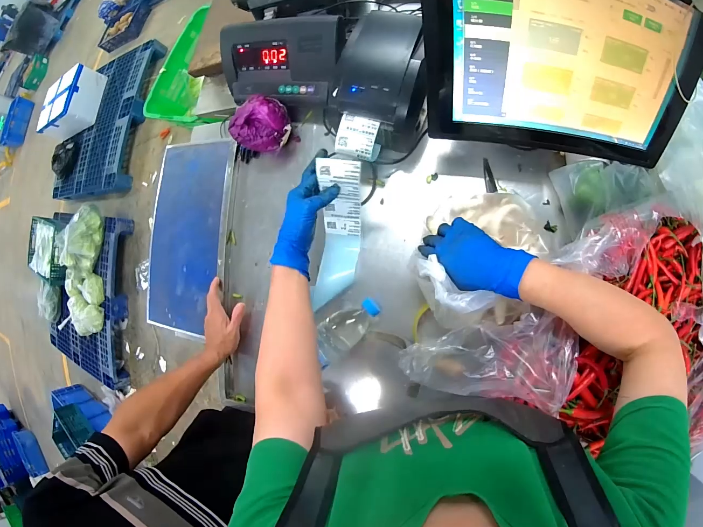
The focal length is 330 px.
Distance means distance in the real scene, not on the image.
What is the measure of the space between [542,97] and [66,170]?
124.40 inches

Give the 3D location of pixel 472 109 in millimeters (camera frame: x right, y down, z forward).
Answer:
(170, -220, 412)

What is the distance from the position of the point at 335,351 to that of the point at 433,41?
51.3 centimetres

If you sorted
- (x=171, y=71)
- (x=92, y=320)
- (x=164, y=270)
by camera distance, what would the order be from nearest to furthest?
(x=164, y=270), (x=171, y=71), (x=92, y=320)

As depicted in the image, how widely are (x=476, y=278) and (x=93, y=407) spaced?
311.4cm

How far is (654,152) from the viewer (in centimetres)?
34.9

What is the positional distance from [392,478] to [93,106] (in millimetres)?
2858

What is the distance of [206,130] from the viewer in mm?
1077

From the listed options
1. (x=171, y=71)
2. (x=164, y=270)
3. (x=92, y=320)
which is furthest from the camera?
(x=92, y=320)

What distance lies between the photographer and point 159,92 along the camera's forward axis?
4.689 feet

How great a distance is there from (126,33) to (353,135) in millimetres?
3004

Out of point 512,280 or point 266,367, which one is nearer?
point 512,280

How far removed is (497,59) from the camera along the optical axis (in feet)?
1.10

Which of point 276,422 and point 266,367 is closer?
point 276,422

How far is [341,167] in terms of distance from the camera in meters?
0.45

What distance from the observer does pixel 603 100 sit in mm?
322

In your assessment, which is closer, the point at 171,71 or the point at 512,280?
the point at 512,280

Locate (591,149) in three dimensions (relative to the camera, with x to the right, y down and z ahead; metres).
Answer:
(0.397, -0.192, 0.421)

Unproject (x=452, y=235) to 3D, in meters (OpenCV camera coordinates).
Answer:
(0.136, -0.038, 0.435)

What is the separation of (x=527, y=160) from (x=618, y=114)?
200 mm

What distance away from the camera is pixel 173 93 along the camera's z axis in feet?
5.05

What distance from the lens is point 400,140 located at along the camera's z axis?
515 millimetres

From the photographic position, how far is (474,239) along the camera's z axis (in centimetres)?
41.5
